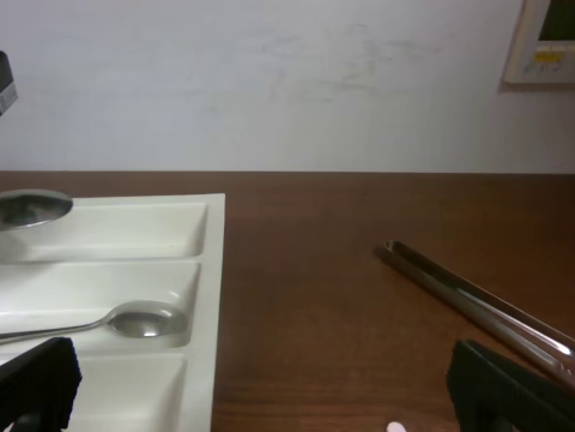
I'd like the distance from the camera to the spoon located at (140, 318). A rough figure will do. 33 centimeters
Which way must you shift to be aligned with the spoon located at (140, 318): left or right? left
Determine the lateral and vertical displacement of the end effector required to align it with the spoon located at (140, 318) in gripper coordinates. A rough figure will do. left by 10 centimeters, then down by 15 centimeters
